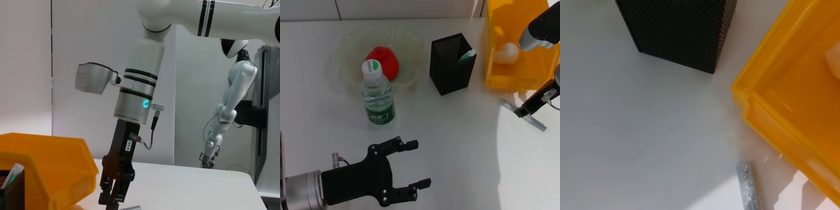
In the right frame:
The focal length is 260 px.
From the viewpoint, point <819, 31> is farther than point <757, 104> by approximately 65 mm.
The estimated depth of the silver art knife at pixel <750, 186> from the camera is 204 mm.
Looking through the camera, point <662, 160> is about 214 mm away.
